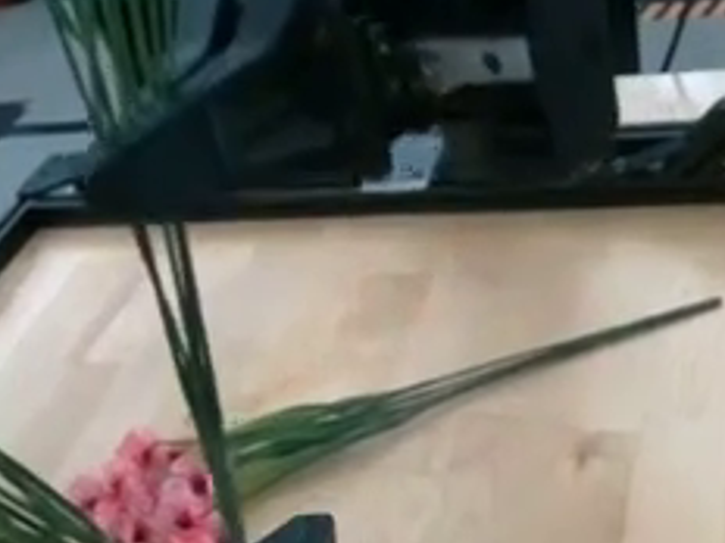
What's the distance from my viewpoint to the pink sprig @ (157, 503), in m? It's 0.510 metres away.
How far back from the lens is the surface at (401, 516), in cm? About 50.6 centimetres.
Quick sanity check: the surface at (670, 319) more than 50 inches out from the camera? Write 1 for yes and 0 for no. 0
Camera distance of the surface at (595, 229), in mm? It's about 672 millimetres away.
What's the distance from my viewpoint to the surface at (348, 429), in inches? Close to 22.3 inches.
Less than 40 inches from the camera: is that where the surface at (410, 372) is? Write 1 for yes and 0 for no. 1
